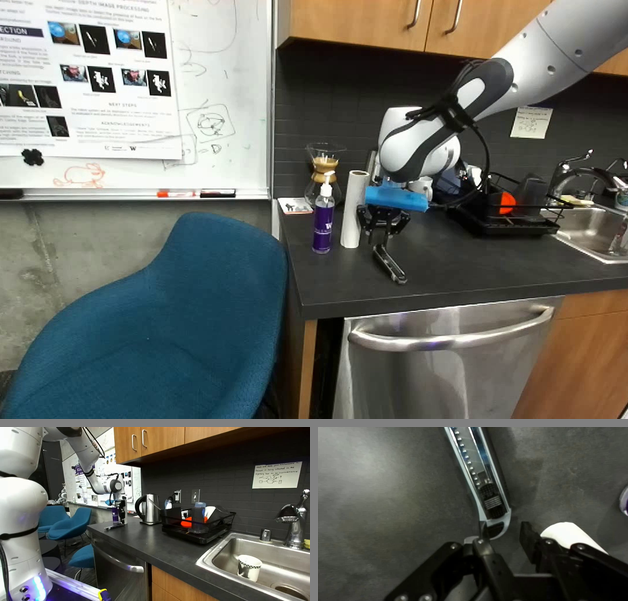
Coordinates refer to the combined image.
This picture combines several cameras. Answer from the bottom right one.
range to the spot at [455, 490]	17.8 centimeters
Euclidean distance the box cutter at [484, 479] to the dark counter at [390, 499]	9.7 centimeters
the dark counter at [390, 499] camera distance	17.9 centimeters
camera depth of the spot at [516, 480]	17.6 centimeters
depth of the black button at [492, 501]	16.5 centimeters
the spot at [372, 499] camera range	17.8 centimeters
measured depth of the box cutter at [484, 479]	15.8 centimeters
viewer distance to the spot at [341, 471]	16.6 centimeters
